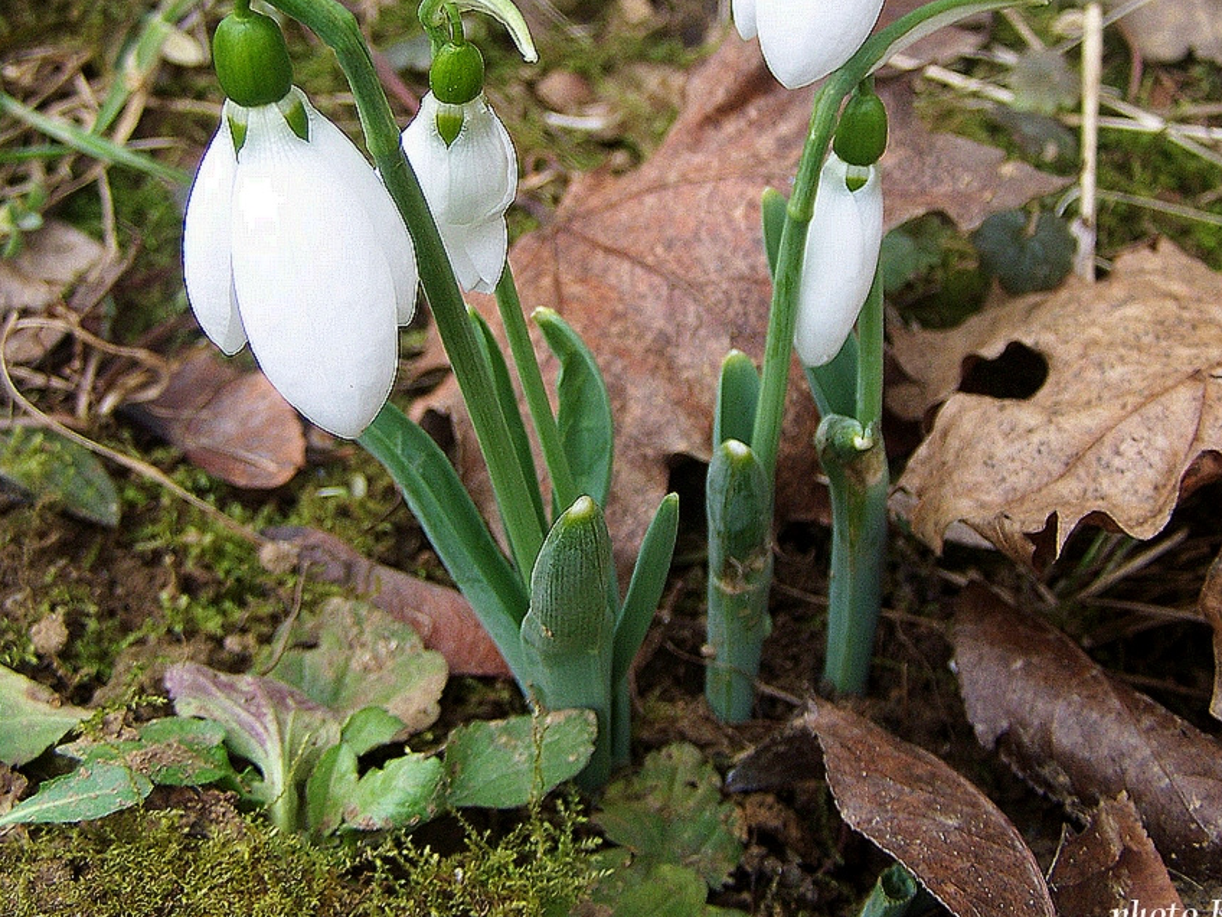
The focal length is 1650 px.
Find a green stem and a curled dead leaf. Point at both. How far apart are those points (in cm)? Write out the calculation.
Green stem: at (858, 514), depth ≈ 14.7 cm
Curled dead leaf: at (1108, 741), depth ≈ 15.3 cm
Offset in the image plane ≈ 3.3 cm
Depth offset = 15.3 − 14.7 = 0.6 cm
Straight-line distance = √(offset in the image plane² + depth offset²) = √(3.3² + 0.6²) = 3.4 cm
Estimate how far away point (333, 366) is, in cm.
10.7
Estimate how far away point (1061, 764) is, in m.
0.154
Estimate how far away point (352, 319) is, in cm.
10.7
